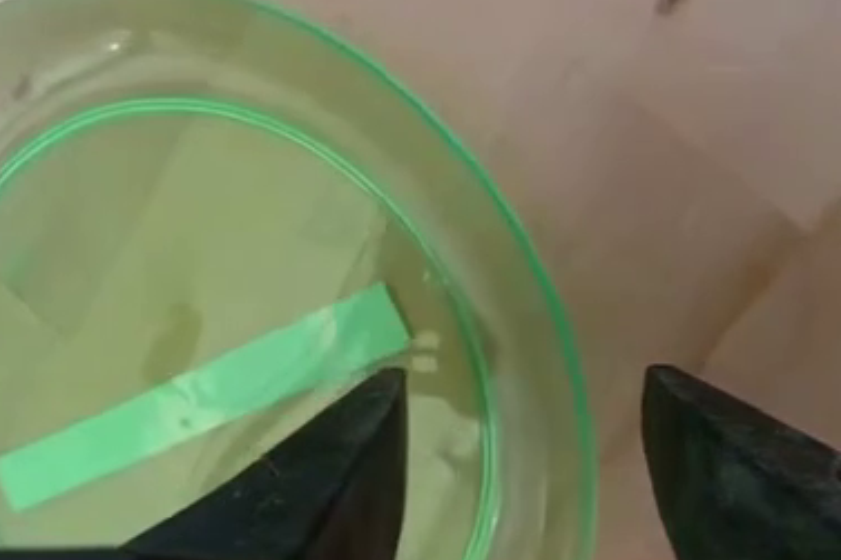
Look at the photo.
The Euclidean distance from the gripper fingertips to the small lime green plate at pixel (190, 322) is 0.06 m.
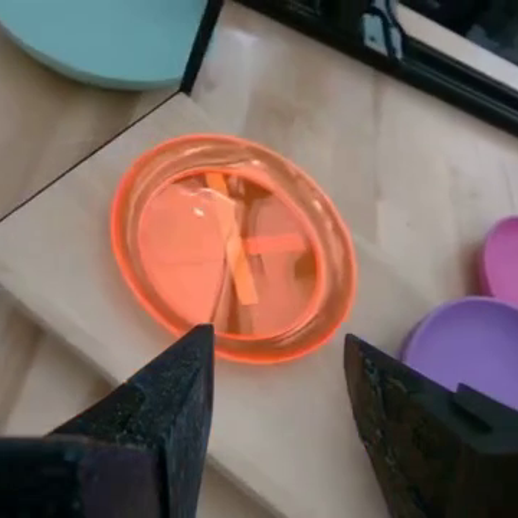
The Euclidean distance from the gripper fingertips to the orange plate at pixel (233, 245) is 0.19 m.
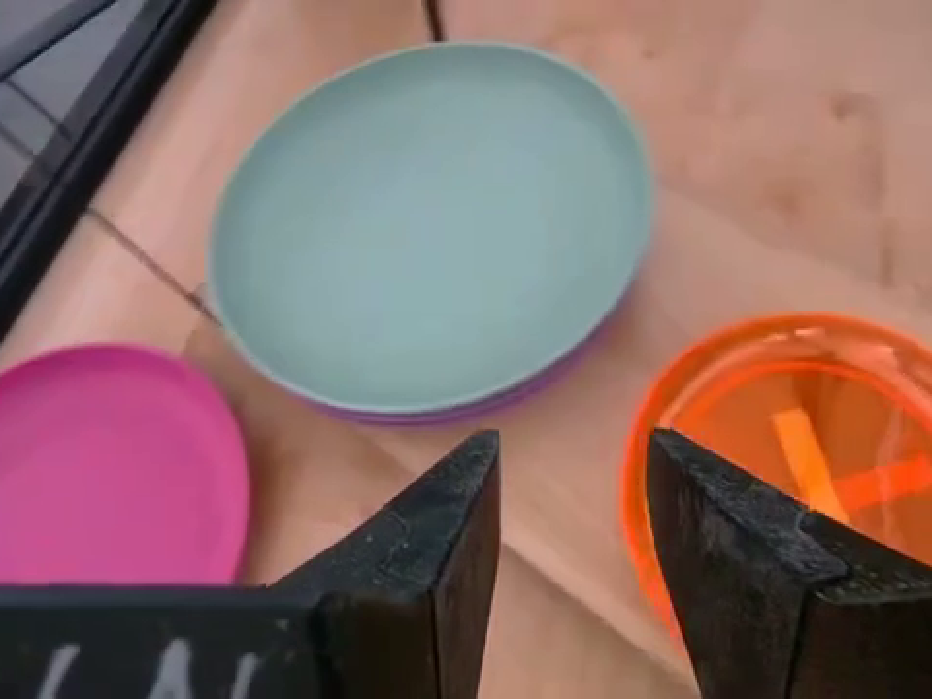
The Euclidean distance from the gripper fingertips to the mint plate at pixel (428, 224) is 0.22 m.
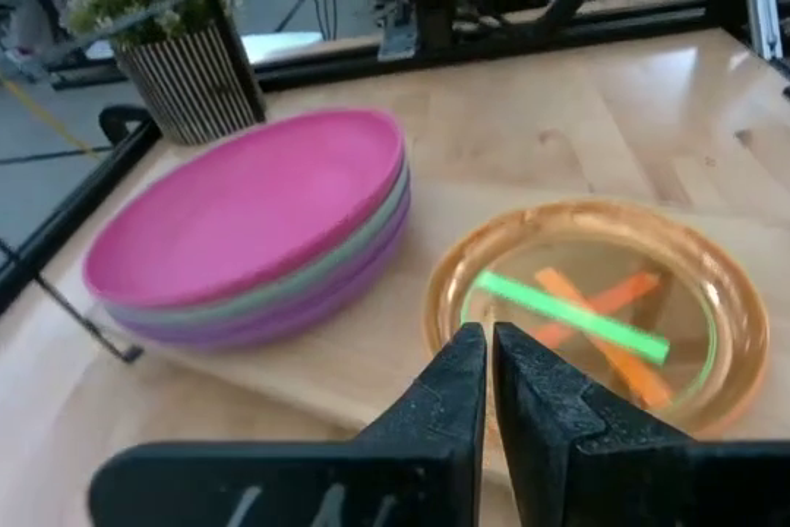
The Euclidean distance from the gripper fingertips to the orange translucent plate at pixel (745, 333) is 0.15 m.
